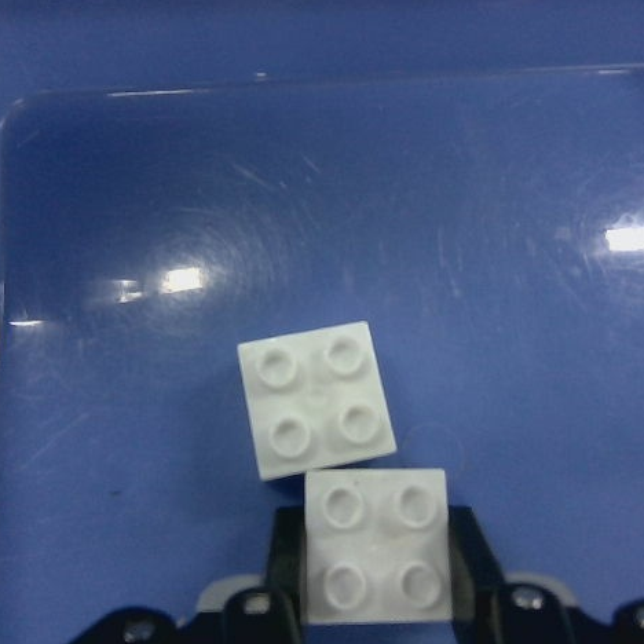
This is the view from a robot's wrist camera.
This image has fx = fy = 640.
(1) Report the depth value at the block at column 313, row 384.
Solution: 15.0 centimeters.
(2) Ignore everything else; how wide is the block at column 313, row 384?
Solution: 3.2 centimeters.
